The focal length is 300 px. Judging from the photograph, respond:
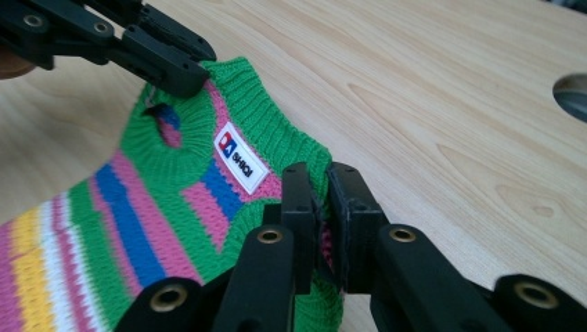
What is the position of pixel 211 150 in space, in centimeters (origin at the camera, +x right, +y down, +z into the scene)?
(-4.3, -0.9, 16.1)

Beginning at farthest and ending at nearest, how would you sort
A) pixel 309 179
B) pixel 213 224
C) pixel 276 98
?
pixel 276 98 > pixel 213 224 > pixel 309 179

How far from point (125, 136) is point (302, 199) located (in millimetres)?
159

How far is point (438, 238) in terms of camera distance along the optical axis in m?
0.153

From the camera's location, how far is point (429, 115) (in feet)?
0.645

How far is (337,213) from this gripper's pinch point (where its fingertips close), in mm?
30

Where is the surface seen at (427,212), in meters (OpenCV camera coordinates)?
(0.073, 0.025, 0.161)

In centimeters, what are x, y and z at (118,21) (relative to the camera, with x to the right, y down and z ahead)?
(-9.3, -7.8, 15.9)

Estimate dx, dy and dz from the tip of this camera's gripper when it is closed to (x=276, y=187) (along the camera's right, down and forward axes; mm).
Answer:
(-15, 0, 2)

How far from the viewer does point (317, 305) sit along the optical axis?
93mm

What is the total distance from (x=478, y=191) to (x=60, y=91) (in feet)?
1.039

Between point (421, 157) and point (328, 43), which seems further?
point (328, 43)

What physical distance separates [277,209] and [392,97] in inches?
6.12

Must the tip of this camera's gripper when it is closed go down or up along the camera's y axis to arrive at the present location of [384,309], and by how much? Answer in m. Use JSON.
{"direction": "down", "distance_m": 0.025}

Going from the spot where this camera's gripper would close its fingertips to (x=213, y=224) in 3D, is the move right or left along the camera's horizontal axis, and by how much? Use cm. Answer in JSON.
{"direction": "left", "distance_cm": 4.8}

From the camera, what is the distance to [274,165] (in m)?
0.117

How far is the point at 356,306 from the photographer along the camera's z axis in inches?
5.38

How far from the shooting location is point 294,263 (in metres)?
0.063

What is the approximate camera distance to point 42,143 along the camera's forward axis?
8.58 inches

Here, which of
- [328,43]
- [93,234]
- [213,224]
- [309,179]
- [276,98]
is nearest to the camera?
[309,179]

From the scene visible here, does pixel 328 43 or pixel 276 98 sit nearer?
pixel 276 98

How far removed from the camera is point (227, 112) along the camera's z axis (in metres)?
0.154

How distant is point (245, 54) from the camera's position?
251 mm

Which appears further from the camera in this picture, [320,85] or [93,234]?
[320,85]

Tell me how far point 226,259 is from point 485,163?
153 mm

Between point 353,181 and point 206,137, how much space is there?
99mm

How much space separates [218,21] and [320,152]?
234 millimetres
